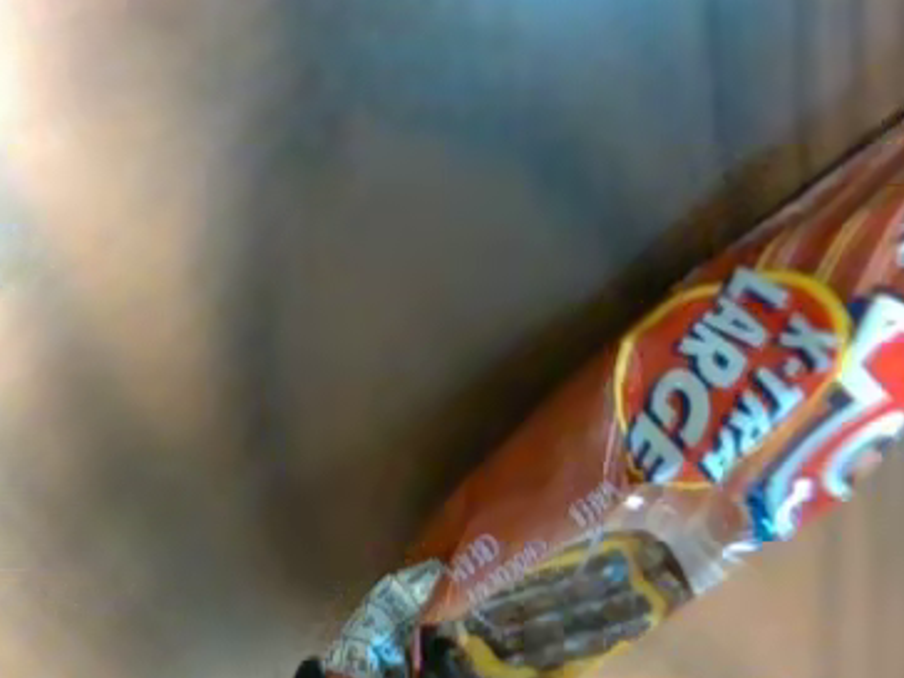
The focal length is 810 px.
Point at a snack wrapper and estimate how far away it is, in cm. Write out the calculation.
Location: (716, 430)
Edge pixels: (654, 312), (823, 510)
Apparent span = √((823 − 654)² + (510 − 312)²) = 260 px
Actual span ≈ 3.0 cm
Distance = focal length × actual span / apparent span = 810 × 3.0 / 260 = 9.3 cm
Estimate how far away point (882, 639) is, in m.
0.180
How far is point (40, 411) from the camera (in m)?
0.085
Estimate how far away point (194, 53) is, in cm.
7.7
